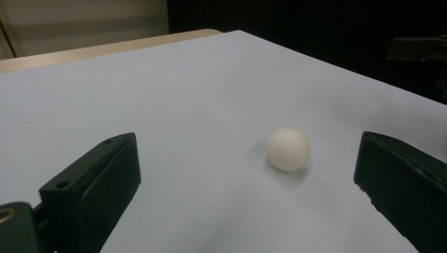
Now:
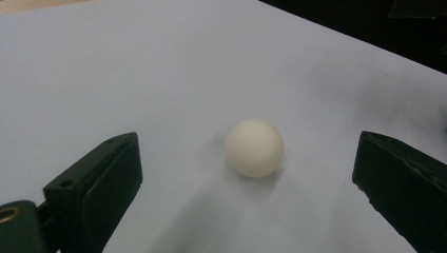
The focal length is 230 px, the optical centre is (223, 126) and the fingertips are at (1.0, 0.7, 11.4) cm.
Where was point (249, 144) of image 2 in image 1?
[285, 143]
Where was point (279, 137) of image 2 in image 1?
[308, 142]
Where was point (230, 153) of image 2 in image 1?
[269, 151]
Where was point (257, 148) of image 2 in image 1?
[291, 146]
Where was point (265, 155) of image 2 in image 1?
[297, 152]
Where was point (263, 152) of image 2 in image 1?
[295, 149]
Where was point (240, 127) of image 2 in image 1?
[278, 132]
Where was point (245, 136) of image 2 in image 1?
[281, 138]
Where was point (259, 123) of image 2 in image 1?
[292, 130]
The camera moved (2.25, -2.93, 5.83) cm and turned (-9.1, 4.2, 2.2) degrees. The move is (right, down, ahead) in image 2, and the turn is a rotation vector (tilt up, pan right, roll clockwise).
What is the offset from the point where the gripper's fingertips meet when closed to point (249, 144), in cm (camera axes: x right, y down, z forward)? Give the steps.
Match in image 1: (285, 143)
Lens distortion: small
Without the rotation = (285, 143) rotated by (9.1, -4.2, -2.2) degrees = (267, 104)
Parallax in y = 104 − 144 = -40 px
Pixels from centre = 104 − 126 = -22 px
Depth = (focal length × move down − pixels from centre × move ahead) / parallax = (230 × (-2.93) − (-22) × 5.83) / (-40) = (-673.9 − (-128.26)) / (-40) = -545.64 / (-40) = 13.6 cm
Right of the camera = (x − centre x) × depth / focal length = (249 − 223) × 13.6 / 230 = 1.5 cm
Down from the camera = (y − centre y) × depth / focal length = (144 − 126) × 13.6 / 230 = 1.1 cm
From the fingertips = (right, down, depth) − fingertips = (1.5, 1.1, 13.6) − (1.0, 0.7, 11.4) = (0.5, 0.4, 2.2) cm
Between the fingers? no
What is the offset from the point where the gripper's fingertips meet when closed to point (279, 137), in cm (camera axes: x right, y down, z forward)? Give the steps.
Match in image 1: (308, 142)
Lens distortion: small
Without the rotation = (308, 142) rotated by (9.1, -4.2, -2.2) degrees = (289, 103)
Parallax in y = 103 − 137 = -34 px
Pixels from centre = 103 − 126 = -23 px
Depth = (focal length × move down − pixels from centre × move ahead) / parallax = (230 × (-2.93) − (-23) × 5.83) / (-34) = (-673.9 − (-134.09)) / (-34) = -539.81 / (-34) = 15.9 cm
Right of the camera = (x − centre x) × depth / focal length = (279 − 223) × 15.9 / 230 = 3.9 cm
Down from the camera = (y − centre y) × depth / focal length = (137 − 126) × 15.9 / 230 = 0.8 cm
From the fingertips = (right, down, depth) − fingertips = (3.9, 0.8, 15.9) − (1.0, 0.7, 11.4) = (2.9, 0.1, 4.5) cm
Between the fingers? no
